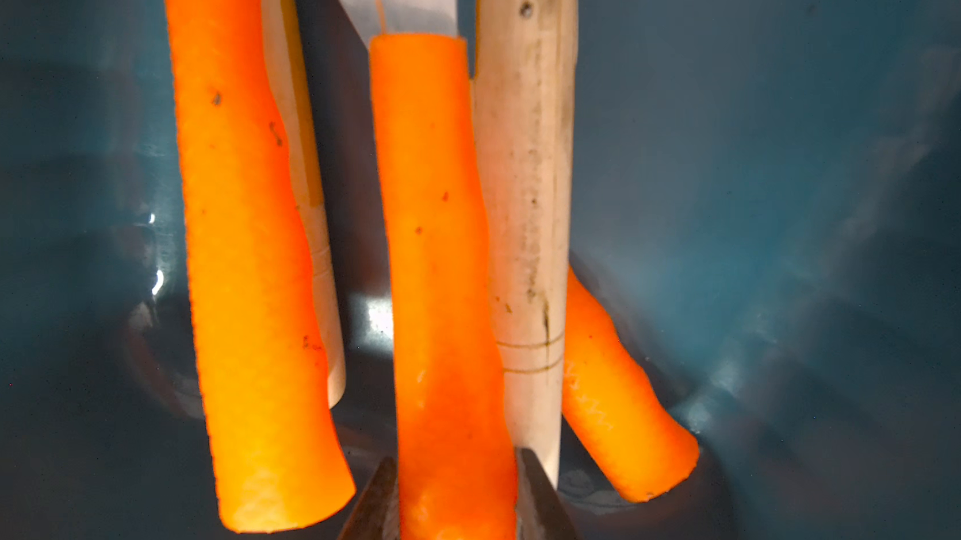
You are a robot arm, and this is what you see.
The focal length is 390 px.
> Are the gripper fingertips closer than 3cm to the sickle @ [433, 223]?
no
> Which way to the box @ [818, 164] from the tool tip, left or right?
right
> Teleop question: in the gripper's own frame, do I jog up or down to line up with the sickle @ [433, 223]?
up
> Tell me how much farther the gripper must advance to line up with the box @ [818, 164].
5.4cm
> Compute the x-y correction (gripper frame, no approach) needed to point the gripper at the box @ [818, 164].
right 10.7cm / up 6.0cm
